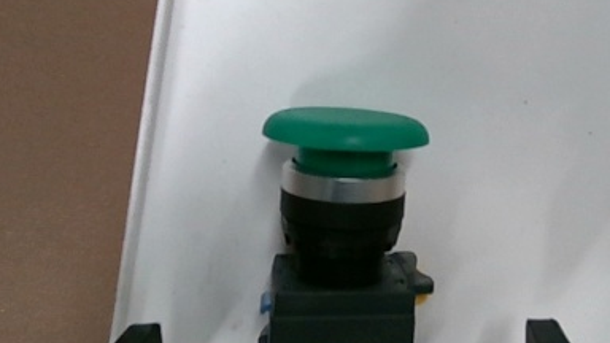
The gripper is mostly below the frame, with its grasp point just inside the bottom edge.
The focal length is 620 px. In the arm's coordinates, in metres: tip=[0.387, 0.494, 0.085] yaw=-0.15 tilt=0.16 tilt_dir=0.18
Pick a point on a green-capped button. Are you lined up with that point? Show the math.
Green-capped button: at (340, 142)
Going straight down, the gripper lands at: (344, 332)
Gap right in the image ≈ -0.002 m
Gap up in the image ≈ 0.054 m
Image right, in the arm's axes = (cos(yaw), sin(yaw)) = (cos(-0.15), sin(-0.15)) = (0.989, -0.149)
Image up, in the arm's axes = (-sin(yaw), cos(yaw)) = (0.149, 0.989)
Move = gap right × image right + gap up × image up = -0.002 × (0.989, -0.149) + 0.054 × (0.149, 0.989) = (0.006, 0.054) m
Goal = tip + move = (0.387, 0.494) + (0.006, 0.054) = (0.393, 0.548) m
Length of the move = √(0.006² + 0.054²) = 0.054 m
Lined up (within 0.02 m)? 0.054 ≥ 0.02, so no
